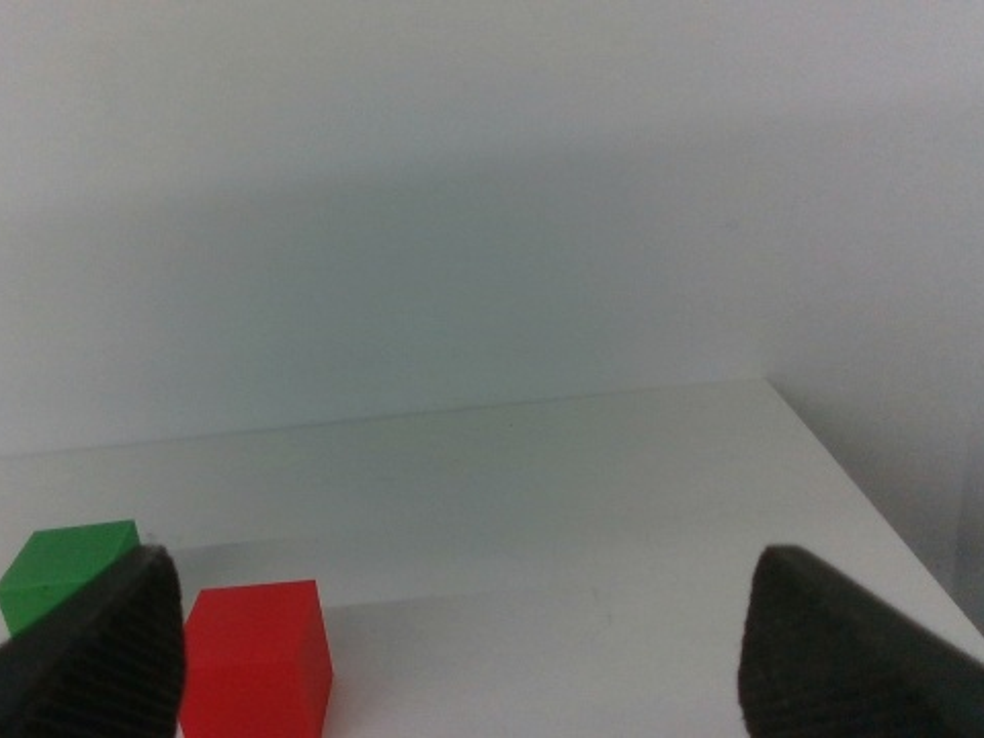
Q1. If the green cube at (66, 554) is struck on the side facing toward the red cube at (257, 638), which way does it get knocked from the camera's view, right or left?
1: right 2: left
A1. 2

Q2. Between the red cube at (257, 638) and the green cube at (66, 554), which has the larger pixel column number, counting from the image's left edge: the red cube at (257, 638) or the green cube at (66, 554)?
1: the red cube 2: the green cube
A2. 1

